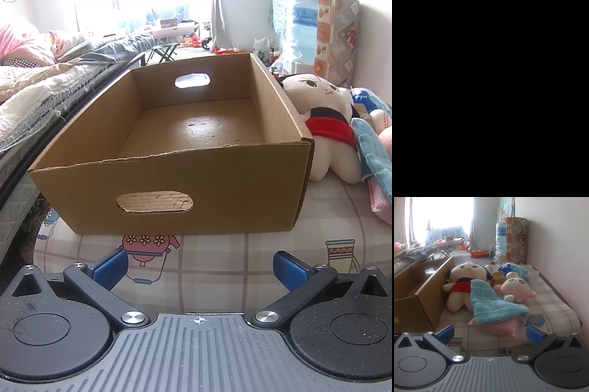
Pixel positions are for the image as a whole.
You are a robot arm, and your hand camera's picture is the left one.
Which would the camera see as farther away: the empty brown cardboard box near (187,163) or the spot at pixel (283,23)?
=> spot at pixel (283,23)
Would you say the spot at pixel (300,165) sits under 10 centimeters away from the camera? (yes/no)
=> no
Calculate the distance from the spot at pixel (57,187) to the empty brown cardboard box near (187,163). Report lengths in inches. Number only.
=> 5.6
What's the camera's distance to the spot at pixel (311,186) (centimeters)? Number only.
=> 27.0
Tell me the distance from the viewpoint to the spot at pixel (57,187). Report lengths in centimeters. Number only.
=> 20.3
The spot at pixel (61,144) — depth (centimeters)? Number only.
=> 24.3
